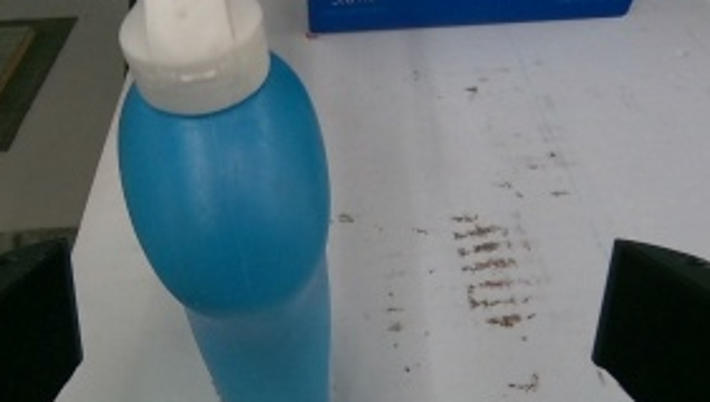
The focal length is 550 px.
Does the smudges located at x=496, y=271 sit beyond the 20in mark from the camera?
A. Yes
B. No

B

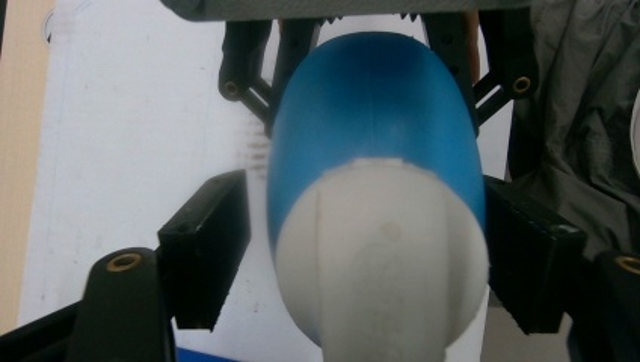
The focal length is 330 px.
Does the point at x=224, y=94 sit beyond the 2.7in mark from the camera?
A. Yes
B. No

A

